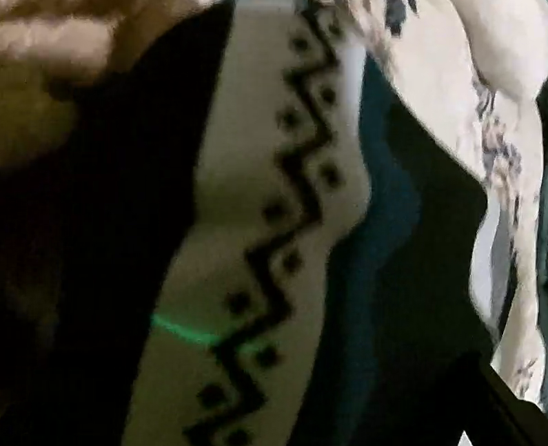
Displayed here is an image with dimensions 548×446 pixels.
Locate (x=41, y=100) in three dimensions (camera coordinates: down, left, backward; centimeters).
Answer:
(-2.9, 5.5, -8.6)

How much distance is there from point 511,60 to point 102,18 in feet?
1.202

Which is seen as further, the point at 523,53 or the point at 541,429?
the point at 523,53

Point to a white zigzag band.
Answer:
(269,244)

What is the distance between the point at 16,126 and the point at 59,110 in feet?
0.038

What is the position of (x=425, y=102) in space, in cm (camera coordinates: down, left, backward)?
(-7.9, -9.9, -25.8)

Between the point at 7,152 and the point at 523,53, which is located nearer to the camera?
the point at 7,152

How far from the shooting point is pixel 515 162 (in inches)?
17.80

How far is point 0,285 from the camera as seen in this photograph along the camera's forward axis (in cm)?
8.2

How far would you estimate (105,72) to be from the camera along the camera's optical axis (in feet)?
0.319

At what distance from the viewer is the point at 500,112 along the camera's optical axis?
412mm

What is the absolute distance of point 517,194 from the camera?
450mm

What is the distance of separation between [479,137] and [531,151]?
0.243 m

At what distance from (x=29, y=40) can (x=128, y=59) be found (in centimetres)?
2.9

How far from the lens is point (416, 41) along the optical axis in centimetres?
25.1

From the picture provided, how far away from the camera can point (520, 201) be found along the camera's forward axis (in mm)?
459

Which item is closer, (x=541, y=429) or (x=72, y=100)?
(x=541, y=429)

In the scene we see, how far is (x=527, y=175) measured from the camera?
49.8cm
